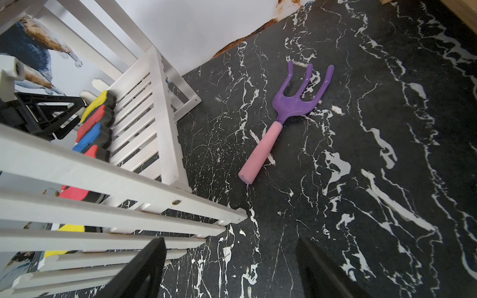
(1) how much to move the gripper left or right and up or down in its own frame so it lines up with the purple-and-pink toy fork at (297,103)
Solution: Right by 4.2 in; up by 1.2 in.
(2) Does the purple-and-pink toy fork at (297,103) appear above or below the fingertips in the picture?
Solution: Above.
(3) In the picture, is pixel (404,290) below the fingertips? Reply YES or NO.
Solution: YES.
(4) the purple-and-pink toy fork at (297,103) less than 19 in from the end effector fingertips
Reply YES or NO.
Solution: YES.
